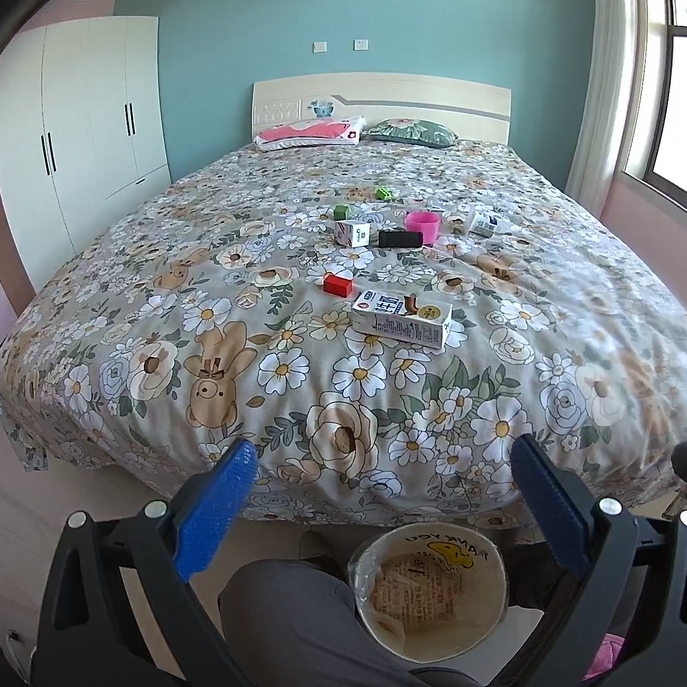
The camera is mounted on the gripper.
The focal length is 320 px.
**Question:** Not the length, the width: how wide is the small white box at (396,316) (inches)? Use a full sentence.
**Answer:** The true width of the small white box at (396,316) is 2.2 in.

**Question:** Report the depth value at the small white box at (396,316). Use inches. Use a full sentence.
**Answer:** From the lens, the small white box at (396,316) is about 15.2 in away.

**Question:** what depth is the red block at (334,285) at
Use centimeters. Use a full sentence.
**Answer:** The distance between the lens and the red block at (334,285) is 47.4 cm.

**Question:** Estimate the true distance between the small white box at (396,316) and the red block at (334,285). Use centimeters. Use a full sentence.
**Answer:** A straight line from the small white box at (396,316) to the red block at (334,285) would be 13.9 cm long.

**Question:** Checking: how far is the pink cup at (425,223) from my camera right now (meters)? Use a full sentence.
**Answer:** The z-distance from the camera to the pink cup at (425,223) is 0.636 m.

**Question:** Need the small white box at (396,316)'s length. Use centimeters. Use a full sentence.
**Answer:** The real-world length of the small white box at (396,316) comes to approximately 12.3 cm.

